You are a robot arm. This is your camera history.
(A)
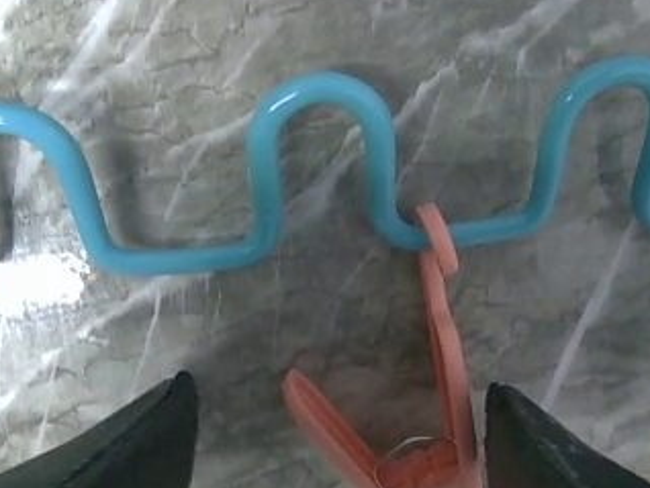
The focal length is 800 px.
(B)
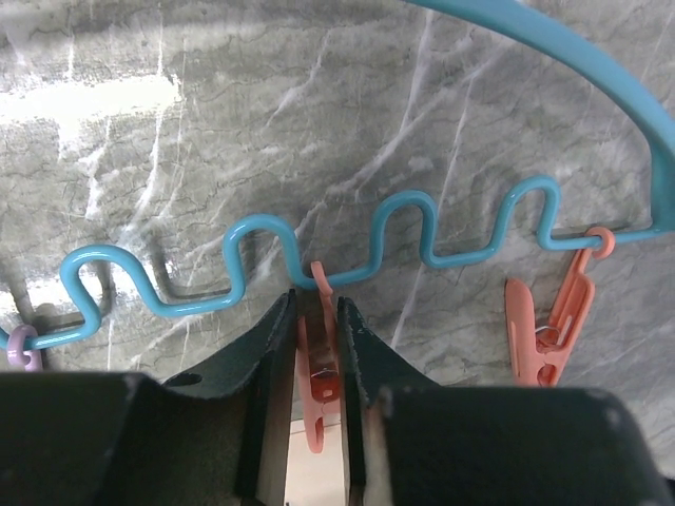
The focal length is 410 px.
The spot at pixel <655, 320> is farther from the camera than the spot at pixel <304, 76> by 2.7 inches.
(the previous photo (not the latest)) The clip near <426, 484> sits 5.9 inches from the camera.
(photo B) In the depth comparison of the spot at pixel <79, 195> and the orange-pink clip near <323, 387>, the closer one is the spot at pixel <79, 195>.
